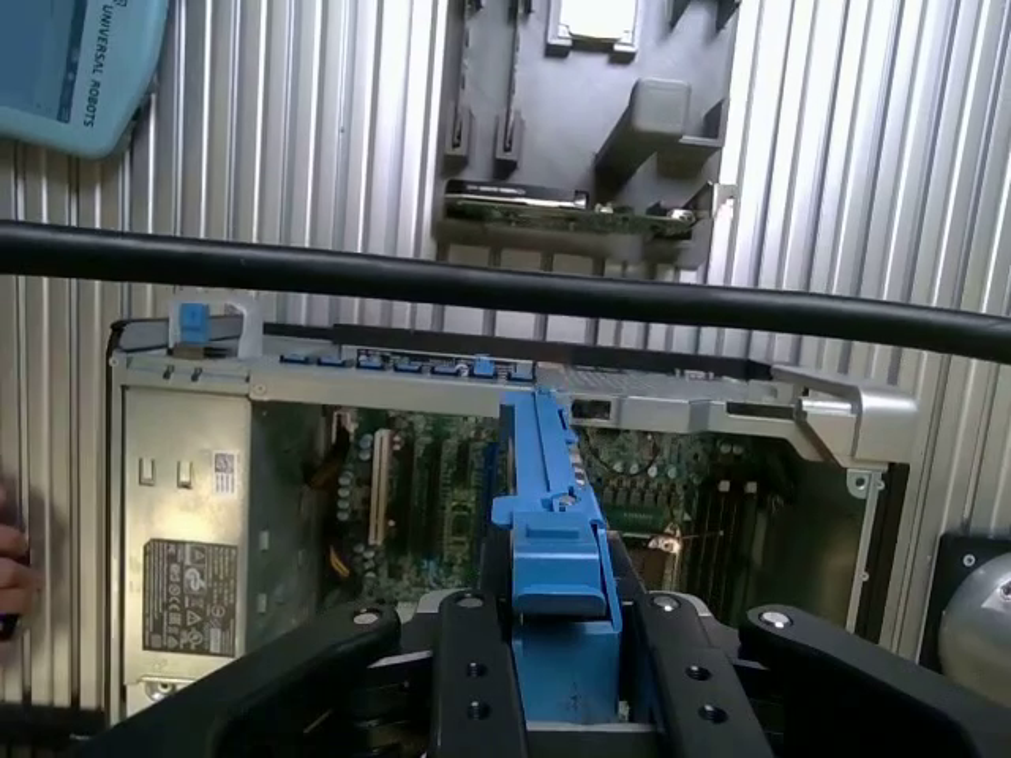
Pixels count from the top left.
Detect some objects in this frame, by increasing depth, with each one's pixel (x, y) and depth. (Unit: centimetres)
1. silver round metal object: [776, 619], 10.3 cm
2. green circuit board: [413, 495], 47.2 cm
3. silver round metal object: [975, 626], 48.5 cm

